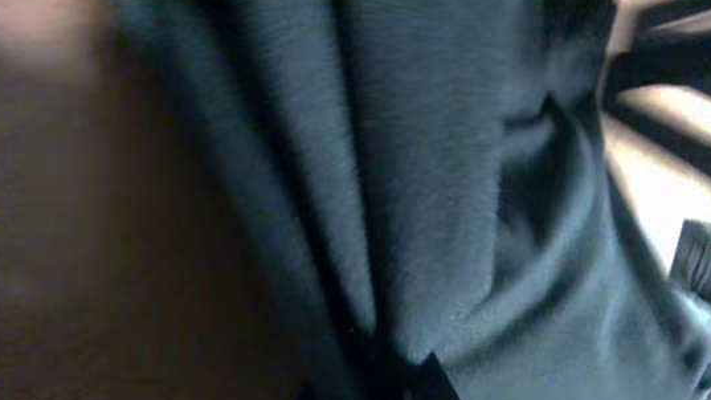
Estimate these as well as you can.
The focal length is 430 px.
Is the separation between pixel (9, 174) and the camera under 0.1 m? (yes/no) Yes.
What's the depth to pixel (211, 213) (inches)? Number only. 3.6
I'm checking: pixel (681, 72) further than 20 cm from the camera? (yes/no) No.
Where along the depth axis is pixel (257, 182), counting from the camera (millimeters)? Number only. 99
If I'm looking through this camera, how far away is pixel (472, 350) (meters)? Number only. 0.169
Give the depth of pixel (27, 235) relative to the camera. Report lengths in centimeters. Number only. 6.9
